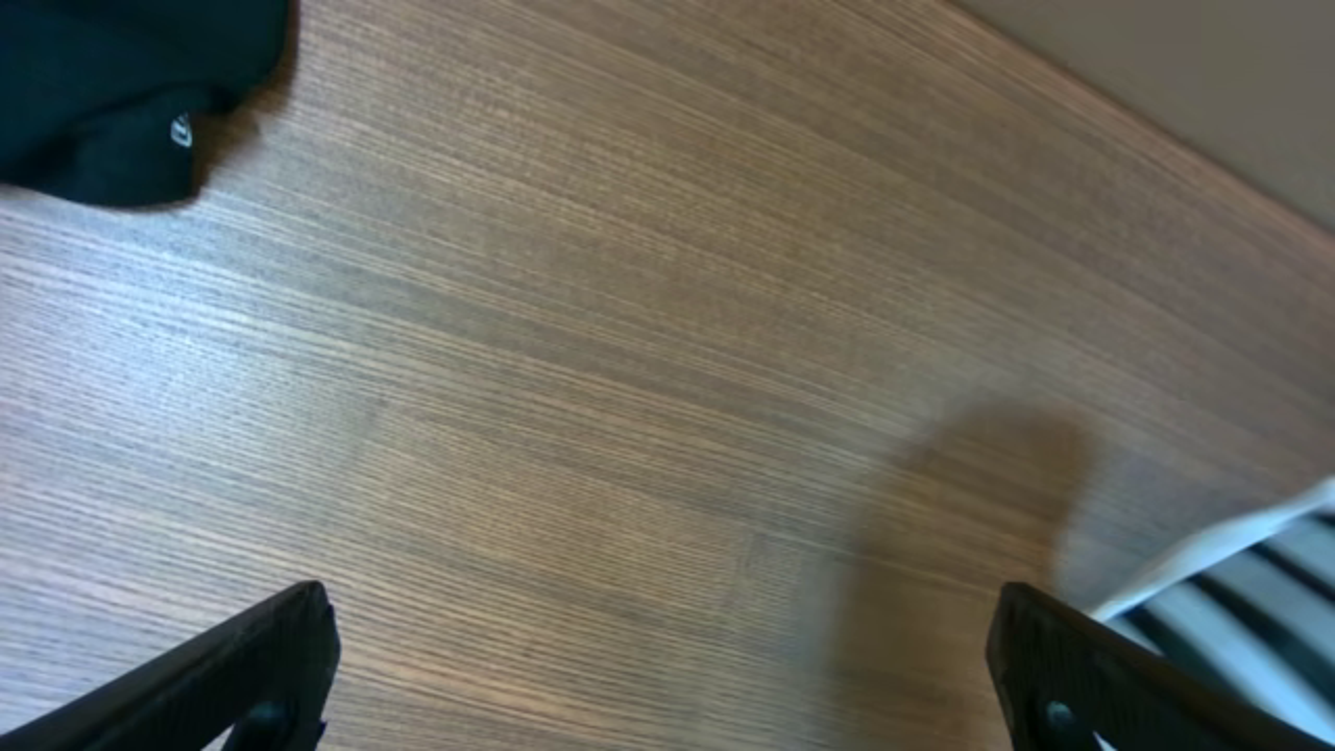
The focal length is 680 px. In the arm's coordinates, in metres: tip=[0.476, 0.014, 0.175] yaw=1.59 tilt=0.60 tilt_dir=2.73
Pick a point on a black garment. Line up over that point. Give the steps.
Black garment: pixel (113, 63)
Spot straight below the gripper: (540, 495)
Error right in the picture ≈ -0.145 m
Error up in the picture ≈ 0.147 m
Picture right, in the arm's axes = (cos(yaw), sin(yaw)) = (cos(1.59), sin(1.59)) = (-0.019, 1.000)
Picture up, in the arm's axes = (-sin(yaw), cos(yaw)) = (-1.000, -0.019)
Move = error right × picture right + error up × picture up = -0.145 × (-0.019, 1.000) + 0.147 × (-1.000, -0.019) = (-0.144, -0.148) m
Goal = tip + move = (0.476, 0.014) + (-0.144, -0.148) = (0.332, -0.134) m
Distance to move = √((-0.144)² + (-0.148)²) = 0.206 m
Lined up to begin with (within 0.02 m)? 0.206 ≥ 0.02, so no
